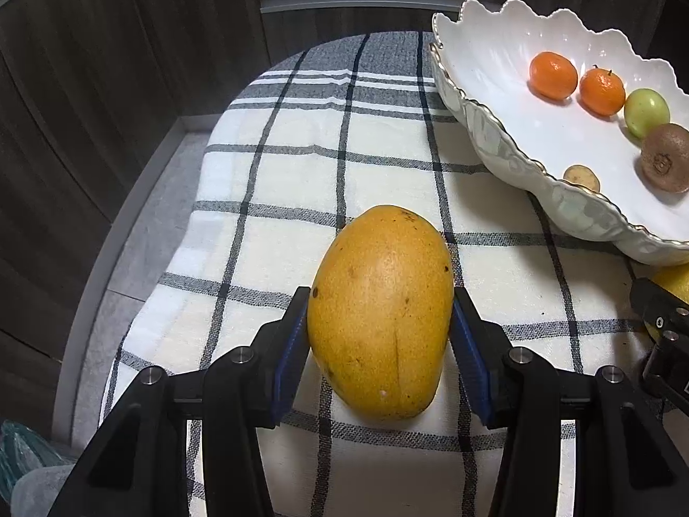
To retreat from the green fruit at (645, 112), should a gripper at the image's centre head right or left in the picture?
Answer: left
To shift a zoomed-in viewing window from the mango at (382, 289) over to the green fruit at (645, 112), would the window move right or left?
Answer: right
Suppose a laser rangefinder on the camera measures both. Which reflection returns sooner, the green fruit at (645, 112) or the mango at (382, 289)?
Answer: the mango
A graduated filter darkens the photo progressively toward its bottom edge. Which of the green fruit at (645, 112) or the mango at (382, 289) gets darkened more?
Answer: the mango
